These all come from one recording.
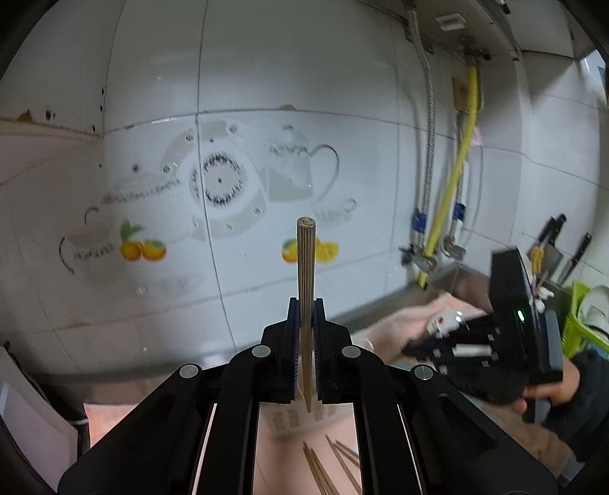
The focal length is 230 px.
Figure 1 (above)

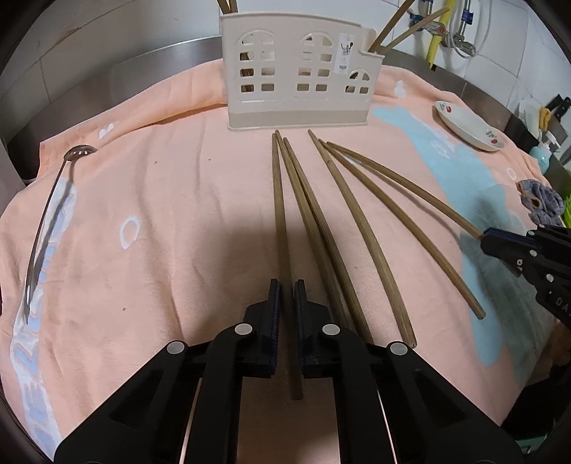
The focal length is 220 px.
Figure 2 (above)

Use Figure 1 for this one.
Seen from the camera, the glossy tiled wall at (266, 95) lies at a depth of 250 mm.
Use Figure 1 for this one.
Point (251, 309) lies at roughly 349 mm from the camera.
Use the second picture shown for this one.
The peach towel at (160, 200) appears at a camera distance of 163 mm.
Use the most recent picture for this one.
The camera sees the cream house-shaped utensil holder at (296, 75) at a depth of 192 mm.
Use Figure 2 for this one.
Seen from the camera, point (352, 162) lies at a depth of 209 mm.
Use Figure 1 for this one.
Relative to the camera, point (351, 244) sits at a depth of 398 mm.
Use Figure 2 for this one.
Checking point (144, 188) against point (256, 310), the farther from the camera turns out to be point (144, 188).
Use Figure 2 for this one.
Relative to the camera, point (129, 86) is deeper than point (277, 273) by 73 mm.
